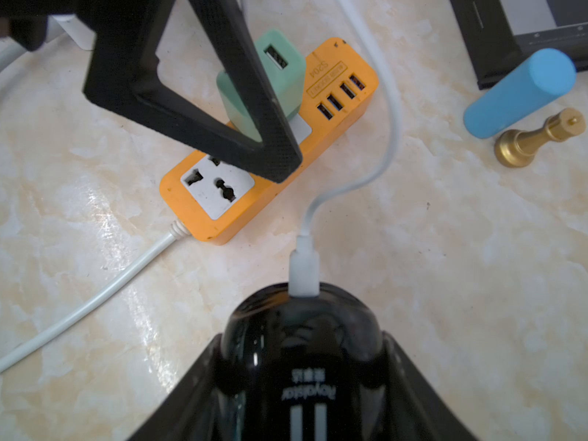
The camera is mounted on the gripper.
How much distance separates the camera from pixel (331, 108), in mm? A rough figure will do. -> 164 mm
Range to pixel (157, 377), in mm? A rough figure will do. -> 165 mm
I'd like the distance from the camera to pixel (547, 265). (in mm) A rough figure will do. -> 185 mm
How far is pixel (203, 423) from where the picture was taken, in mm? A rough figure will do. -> 74 mm
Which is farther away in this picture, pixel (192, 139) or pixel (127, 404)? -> pixel (127, 404)
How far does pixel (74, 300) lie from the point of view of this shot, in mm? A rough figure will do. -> 170 mm
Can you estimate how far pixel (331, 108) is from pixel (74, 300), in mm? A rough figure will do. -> 209 mm
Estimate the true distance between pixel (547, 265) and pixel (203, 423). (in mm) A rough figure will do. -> 247 mm
